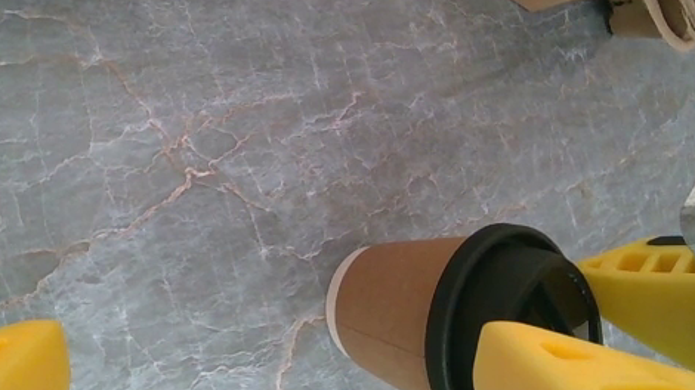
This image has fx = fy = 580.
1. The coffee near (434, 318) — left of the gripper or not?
no
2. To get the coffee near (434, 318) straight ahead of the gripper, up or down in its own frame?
down
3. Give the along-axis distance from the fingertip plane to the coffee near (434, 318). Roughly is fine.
9 centimetres
